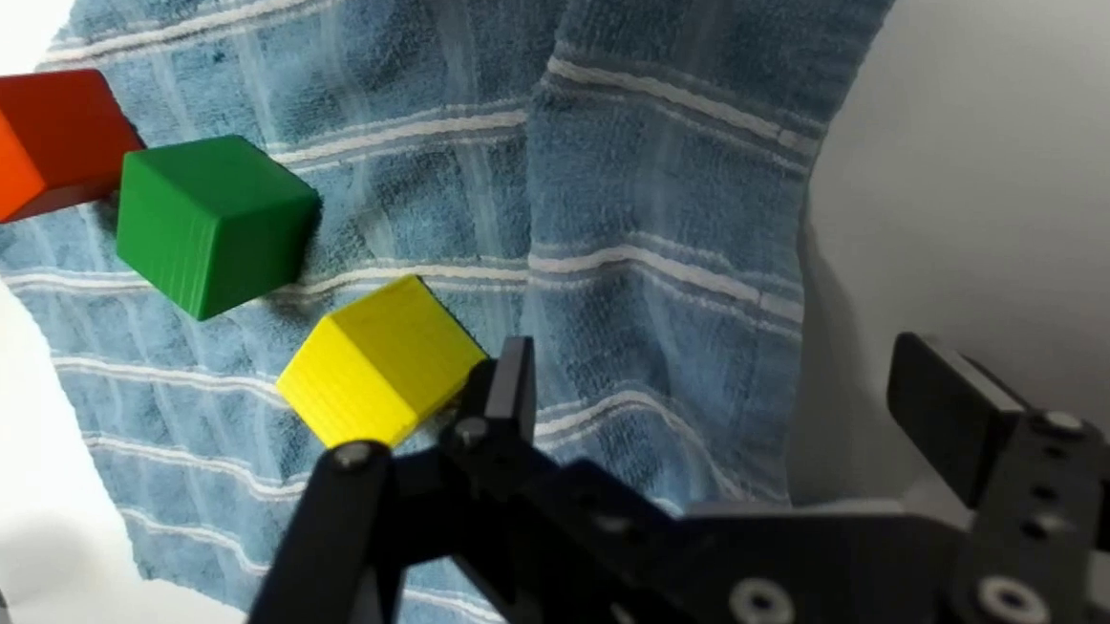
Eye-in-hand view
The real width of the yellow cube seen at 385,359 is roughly 6.7 cm.
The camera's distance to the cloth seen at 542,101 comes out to 18.6 cm.
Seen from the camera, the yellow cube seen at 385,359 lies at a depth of 23.2 cm.
